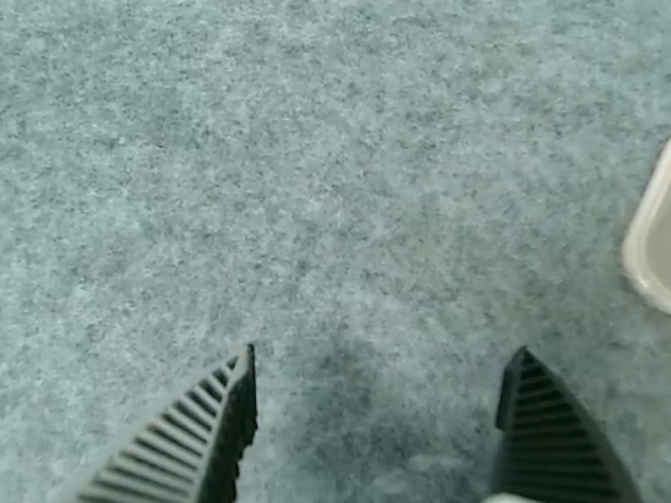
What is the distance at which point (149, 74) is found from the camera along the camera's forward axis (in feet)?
0.537

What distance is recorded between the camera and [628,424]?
141 mm

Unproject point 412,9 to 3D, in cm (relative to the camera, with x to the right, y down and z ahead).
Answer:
(2.4, -7.5, 17.6)

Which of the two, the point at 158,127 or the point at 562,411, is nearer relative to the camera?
the point at 562,411

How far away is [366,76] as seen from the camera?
168 mm

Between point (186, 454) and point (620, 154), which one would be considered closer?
point (186, 454)

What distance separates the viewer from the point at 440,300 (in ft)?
0.483

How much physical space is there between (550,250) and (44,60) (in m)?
0.155

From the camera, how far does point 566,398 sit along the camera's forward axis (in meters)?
0.097

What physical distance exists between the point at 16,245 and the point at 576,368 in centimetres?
14.8

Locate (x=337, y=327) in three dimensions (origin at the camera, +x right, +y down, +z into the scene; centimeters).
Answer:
(0.0, 1.9, 14.3)

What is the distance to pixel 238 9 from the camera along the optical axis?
0.567 feet

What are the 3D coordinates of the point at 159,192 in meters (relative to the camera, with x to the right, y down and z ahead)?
(-0.048, -0.016, 0.152)

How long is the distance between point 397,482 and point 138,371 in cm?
6.8

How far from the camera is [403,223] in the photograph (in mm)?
154

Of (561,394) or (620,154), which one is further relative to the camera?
(620,154)

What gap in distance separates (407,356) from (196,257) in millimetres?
60

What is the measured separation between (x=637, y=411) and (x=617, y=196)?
58 millimetres

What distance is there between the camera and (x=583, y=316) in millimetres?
149

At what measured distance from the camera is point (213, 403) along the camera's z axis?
0.102 meters

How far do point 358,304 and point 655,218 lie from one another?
0.084 meters
